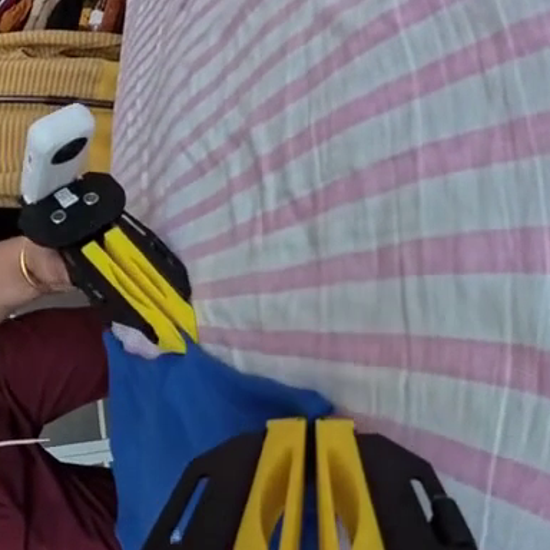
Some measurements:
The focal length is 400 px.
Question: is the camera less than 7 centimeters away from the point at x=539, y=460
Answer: No.

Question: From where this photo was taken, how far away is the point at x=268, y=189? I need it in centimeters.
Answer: 27.4 centimeters.

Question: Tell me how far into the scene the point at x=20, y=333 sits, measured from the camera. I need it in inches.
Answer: 30.5 inches.

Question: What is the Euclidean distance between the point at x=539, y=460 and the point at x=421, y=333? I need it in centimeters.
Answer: 6.8 centimeters.

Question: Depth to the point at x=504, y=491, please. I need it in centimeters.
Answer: 10.8 centimeters.

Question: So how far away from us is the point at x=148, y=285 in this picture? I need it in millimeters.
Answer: 352 millimeters.

